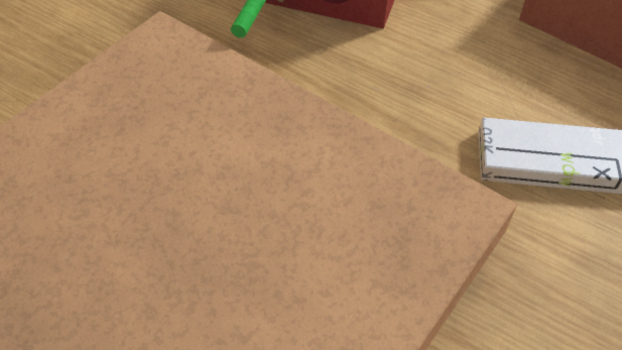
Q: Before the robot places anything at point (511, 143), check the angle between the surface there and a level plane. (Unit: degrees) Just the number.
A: 0
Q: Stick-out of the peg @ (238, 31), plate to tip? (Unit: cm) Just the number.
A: 6.9
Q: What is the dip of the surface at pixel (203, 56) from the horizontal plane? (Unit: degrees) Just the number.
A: 0
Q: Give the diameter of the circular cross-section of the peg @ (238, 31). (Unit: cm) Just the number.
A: 1.0
